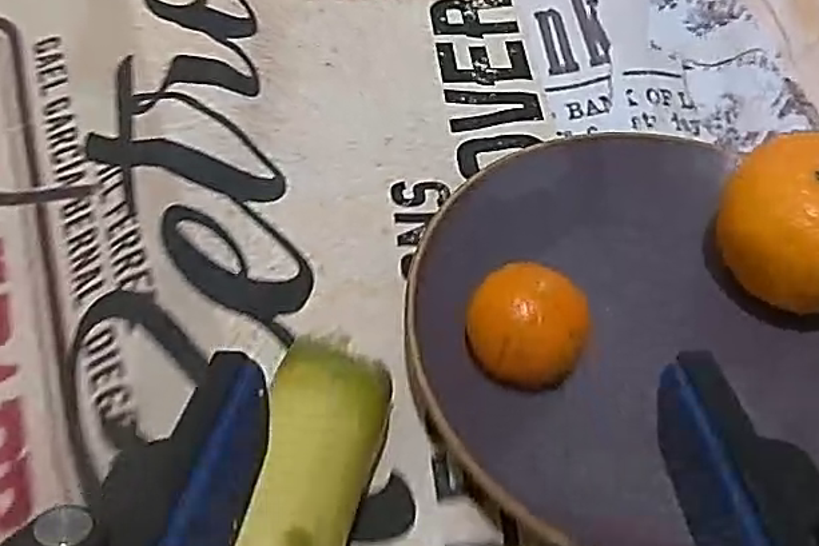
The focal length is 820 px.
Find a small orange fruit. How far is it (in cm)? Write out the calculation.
Pixel: (528, 319)
Opposite edges: (470, 297), (581, 353)
Apparent size = √((581 − 470)² + (353 − 297)²) = 124 px
Real size ≈ 3.7 cm
Distance = focal length × real size ÷ apparent size = 820 × 3.7 ÷ 124 = 24.5 cm
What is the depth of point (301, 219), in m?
0.303
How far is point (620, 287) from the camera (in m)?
0.282
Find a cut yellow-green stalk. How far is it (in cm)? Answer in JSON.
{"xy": [328, 391], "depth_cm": 21.8}
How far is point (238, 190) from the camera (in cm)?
30.3
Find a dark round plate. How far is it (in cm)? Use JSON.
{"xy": [616, 210], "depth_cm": 30.4}
